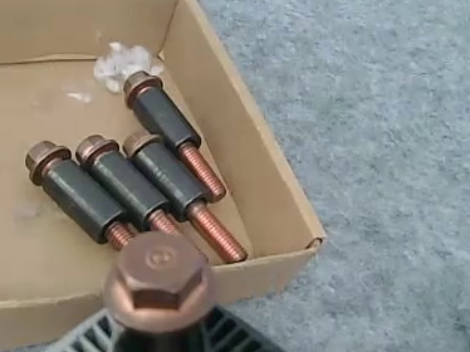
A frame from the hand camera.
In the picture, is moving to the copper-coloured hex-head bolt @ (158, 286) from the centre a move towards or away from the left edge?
Towards.
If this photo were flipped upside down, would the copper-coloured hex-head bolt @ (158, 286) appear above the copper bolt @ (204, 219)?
Yes.
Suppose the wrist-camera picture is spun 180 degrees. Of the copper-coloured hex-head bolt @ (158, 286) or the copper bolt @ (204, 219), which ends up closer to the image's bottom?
The copper bolt.
